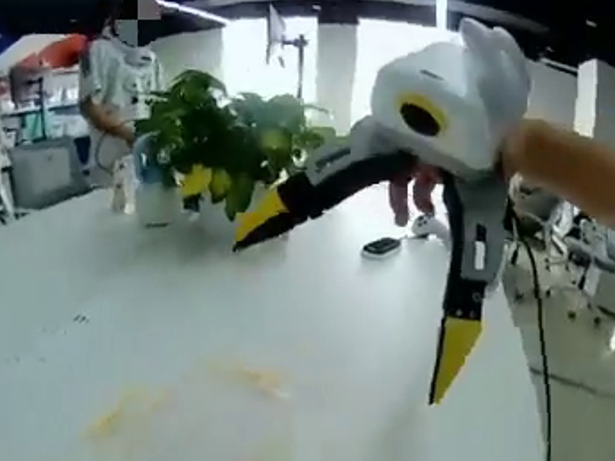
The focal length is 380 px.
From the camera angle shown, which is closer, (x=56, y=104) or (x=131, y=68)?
(x=131, y=68)

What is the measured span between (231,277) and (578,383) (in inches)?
89.17

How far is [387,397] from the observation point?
14.88 inches

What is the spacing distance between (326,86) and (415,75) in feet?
16.513

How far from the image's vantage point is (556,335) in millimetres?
2248

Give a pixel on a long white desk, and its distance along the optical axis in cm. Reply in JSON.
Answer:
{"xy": [15, 352], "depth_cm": 34.6}

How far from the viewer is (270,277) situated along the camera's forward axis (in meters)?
0.625

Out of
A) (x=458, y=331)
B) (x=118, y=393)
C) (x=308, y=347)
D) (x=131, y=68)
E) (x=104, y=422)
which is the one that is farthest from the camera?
(x=131, y=68)

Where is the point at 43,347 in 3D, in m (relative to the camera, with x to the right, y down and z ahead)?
(-0.325, 0.131, 0.368)

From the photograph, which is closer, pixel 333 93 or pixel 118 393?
pixel 118 393

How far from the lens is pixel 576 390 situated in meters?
1.675

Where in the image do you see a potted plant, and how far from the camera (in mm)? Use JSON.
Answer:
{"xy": [215, 138], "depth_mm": 631}

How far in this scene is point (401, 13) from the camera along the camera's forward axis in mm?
4436

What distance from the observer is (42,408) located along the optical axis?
277 mm

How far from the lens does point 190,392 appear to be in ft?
1.128

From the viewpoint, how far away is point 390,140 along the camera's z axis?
0.235 metres

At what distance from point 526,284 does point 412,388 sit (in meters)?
3.125

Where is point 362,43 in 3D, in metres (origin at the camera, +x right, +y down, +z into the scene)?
(0.781, -2.540, 4.625)

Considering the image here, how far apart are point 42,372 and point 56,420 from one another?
0.086m
